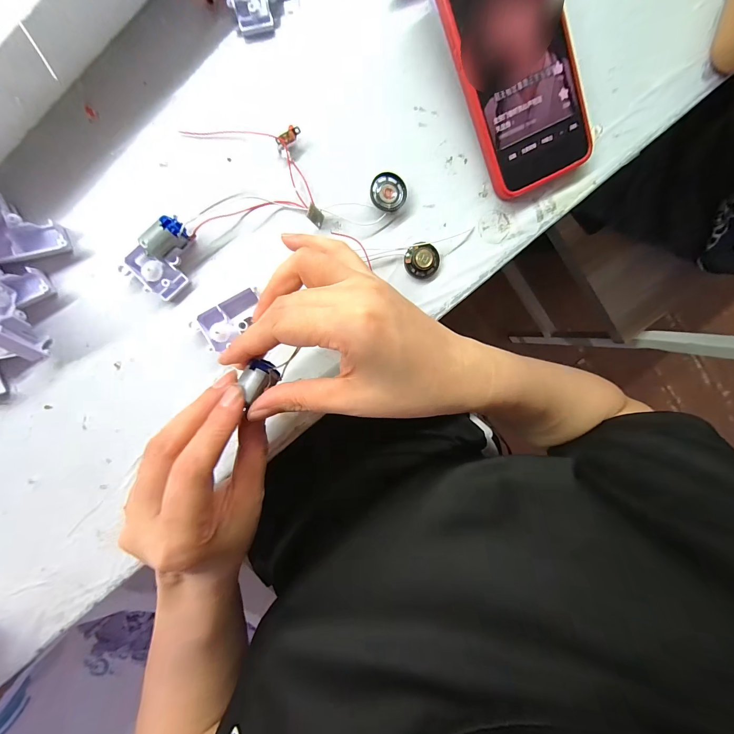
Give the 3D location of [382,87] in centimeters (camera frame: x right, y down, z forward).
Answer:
(1.1, -20.0, 23.0)

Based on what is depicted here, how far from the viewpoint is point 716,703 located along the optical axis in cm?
11.6

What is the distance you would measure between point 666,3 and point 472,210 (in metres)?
0.210

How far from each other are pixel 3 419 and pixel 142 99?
0.240 m

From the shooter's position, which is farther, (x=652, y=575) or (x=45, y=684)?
(x=45, y=684)

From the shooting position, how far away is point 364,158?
232mm

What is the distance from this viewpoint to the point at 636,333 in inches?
23.67

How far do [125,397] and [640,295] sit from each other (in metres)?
0.779

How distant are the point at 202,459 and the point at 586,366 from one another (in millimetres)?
1181

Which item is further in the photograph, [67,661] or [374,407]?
[67,661]

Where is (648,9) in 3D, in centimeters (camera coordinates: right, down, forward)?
(21.2, -26.9, 24.2)

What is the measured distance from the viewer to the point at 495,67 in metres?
0.217

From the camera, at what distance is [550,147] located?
23.2 cm

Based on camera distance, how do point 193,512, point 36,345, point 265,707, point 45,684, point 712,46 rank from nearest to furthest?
1. point 193,512
2. point 265,707
3. point 36,345
4. point 712,46
5. point 45,684

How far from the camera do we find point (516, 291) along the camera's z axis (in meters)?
0.819

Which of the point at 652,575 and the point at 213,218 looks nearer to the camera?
the point at 652,575

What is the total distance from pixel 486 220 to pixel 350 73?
0.467 ft

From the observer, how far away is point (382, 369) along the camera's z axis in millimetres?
156

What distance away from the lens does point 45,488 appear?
233 millimetres

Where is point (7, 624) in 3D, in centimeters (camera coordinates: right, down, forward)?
(-26.4, 18.9, 23.6)

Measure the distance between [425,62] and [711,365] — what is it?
1.384m

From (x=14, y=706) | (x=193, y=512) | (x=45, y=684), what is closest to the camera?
(x=193, y=512)

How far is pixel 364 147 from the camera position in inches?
9.13
